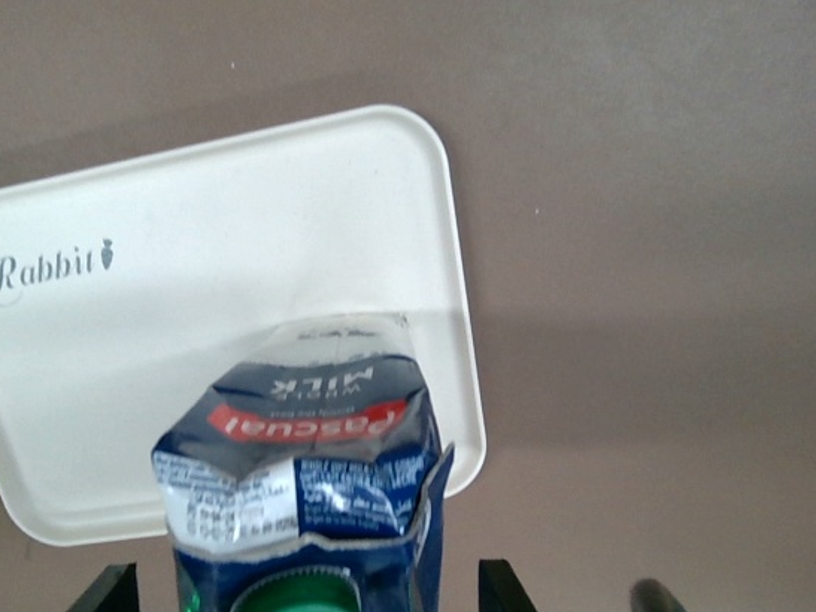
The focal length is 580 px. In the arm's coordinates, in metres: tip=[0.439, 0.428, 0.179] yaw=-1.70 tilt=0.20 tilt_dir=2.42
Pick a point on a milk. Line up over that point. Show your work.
Milk: at (300, 485)
Going straight down, the gripper lands at: (308, 570)
Gap right in the image ≈ 0.003 m
Gap up in the image ≈ 0.039 m
Image right, in the arm's axes = (cos(yaw), sin(yaw)) = (cos(-1.70), sin(-1.70)) = (-0.129, -0.992)
Image up, in the arm's axes = (-sin(yaw), cos(yaw)) = (0.992, -0.129)
Move = gap right × image right + gap up × image up = 0.003 × (-0.129, -0.992) + 0.039 × (0.992, -0.129) = (0.038, -0.008) m
Target = tip + move = (0.439, 0.428) + (0.038, -0.008) = (0.477, 0.420) m
Distance to move = √(0.038² + (-0.008)²) = 0.039 m
Already lined up (within 0.02 m)? 0.039 ≥ 0.02, so no
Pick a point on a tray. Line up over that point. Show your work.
Tray: at (90, 373)
Going straight down, the gripper lands at: (308, 570)
Gap right in the image ≈ -0.161 m
Gap up in the image ≈ 0.000 m
Image right, in the arm's axes = (cos(yaw), sin(yaw)) = (cos(-1.70), sin(-1.70)) = (-0.129, -0.992)
Image up, in the arm's axes = (-sin(yaw), cos(yaw)) = (0.992, -0.129)
Move = gap right × image right + gap up × image up = -0.161 × (-0.129, -0.992) + 0.000 × (0.992, -0.129) = (0.021, 0.160) m
Target = tip + move = (0.439, 0.428) + (0.021, 0.160) = (0.460, 0.588) m
Distance to move = √(0.021² + 0.160²) = 0.161 m
Already lined up (within 0.02 m)? 0.161 ≥ 0.02, so no
